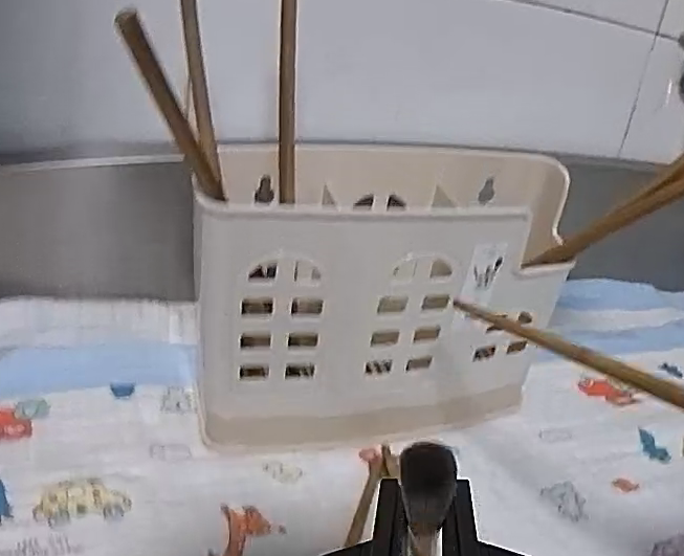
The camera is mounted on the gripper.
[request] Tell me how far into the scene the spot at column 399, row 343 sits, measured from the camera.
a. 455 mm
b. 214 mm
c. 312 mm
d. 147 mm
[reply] c. 312 mm
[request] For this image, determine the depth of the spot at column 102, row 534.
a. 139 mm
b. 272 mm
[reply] b. 272 mm
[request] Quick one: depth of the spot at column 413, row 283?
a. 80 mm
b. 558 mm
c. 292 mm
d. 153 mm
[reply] c. 292 mm
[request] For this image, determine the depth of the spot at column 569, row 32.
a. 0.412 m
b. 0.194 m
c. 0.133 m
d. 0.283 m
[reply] a. 0.412 m
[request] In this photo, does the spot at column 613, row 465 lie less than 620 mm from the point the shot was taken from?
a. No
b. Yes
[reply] b. Yes
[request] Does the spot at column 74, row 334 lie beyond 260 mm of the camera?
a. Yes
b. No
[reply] a. Yes
